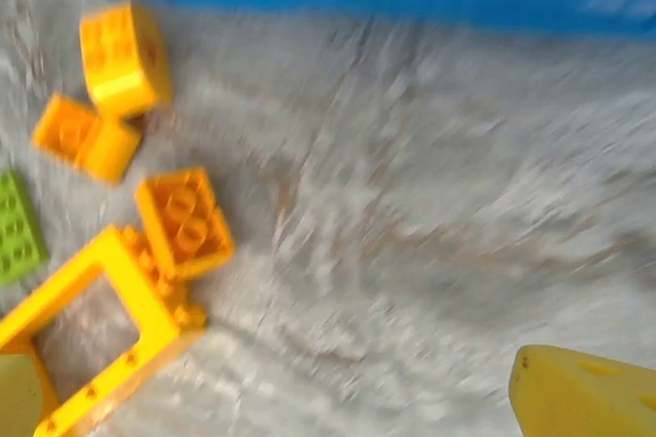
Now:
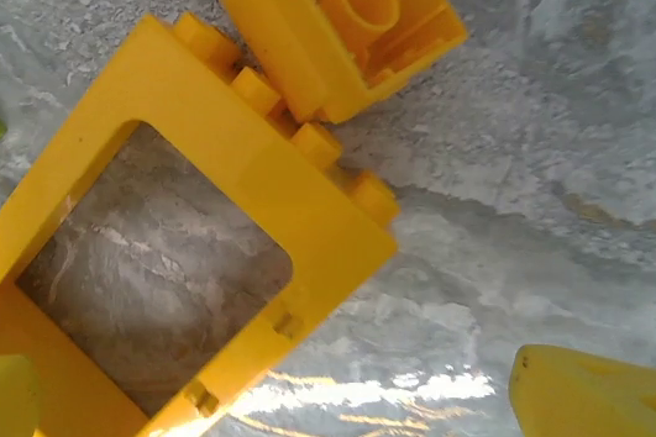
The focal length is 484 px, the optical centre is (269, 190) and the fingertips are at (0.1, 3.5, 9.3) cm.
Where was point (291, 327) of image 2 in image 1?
[132, 361]
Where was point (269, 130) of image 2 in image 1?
[143, 277]
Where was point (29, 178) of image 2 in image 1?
[51, 280]
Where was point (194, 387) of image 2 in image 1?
[87, 386]
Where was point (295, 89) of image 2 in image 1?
[159, 264]
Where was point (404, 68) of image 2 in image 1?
[196, 263]
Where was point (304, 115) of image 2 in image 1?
[162, 275]
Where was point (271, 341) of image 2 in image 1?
[124, 368]
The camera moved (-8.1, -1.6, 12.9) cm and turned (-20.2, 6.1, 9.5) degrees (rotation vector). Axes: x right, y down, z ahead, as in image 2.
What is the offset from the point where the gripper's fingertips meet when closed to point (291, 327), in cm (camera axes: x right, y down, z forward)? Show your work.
In image 1: (132, 361)
Lens distortion: small
Without the rotation = (132, 361) rotated by (20.2, -6.1, -9.5) degrees = (101, 210)
Disparity in x = 101 - 291 = -190 px
Pixels from centre = 101 - 269 = -168 px
Depth = (focal length * move right - pixels from centre * move ahead) / disparity = (484 * (-8.1) - (-168) * 12.9) / (-190) = (-3920.4 - (-2167.2)) / (-190) = -1753.2 / (-190) = 9.2 cm
Right of the camera = (x - centre x) * depth / focal length = (291 - 269) * 9.2 / 484 = 0.4 cm
Down from the camera = (y - centre y) * depth / focal length = (327 - 190) * 9.2 / 484 = 2.6 cm
From the fingertips = (right, down, depth) - fingertips = (0.4, 2.6, 9.2) - (0.1, 3.5, 9.3) = (0.3, -0.9, -0.1) cm
Between the fingers? yes
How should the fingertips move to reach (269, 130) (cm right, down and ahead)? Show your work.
In image 1: (143, 277)
Lens distortion: small
Without the rotation = (143, 277) rotated by (20.2, -6.1, -9.5) degrees = (90, 130)
Disparity in x = 90 - 269 = -179 px
Pixels from centre = 90 - 269 = -179 px
Depth = (focal length * move right - pixels from centre * move ahead) / disparity = (484 * (-8.1) - (-179) * 12.9) / (-179) = (-3920.4 - (-2309.1)) / (-179) = -1611.3 / (-179) = 9.0 cm
Right of the camera = (x - centre x) * depth / focal length = (269 - 269) * 9.0 / 484 = 0.0 cm
Down from the camera = (y - centre y) * depth / focal length = (130 - 190) * 9.0 / 484 = -1.1 cm
From the fingertips = (right, down, depth) - fingertips = (0.0, -1.1, 9.0) - (0.1, 3.5, 9.3) = (-0.1, -4.6, -0.3) cm
Between the fingers? no
